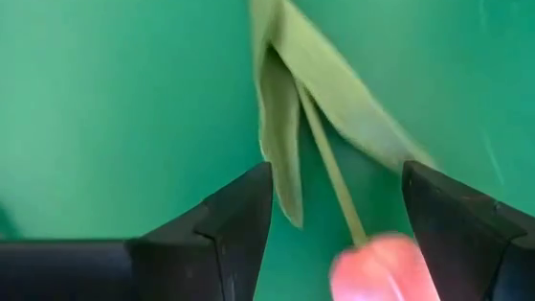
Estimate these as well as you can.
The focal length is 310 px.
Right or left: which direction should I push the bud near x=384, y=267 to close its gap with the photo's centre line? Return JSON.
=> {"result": "left"}
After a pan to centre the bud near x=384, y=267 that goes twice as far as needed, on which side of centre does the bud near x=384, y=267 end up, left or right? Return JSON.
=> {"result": "left"}
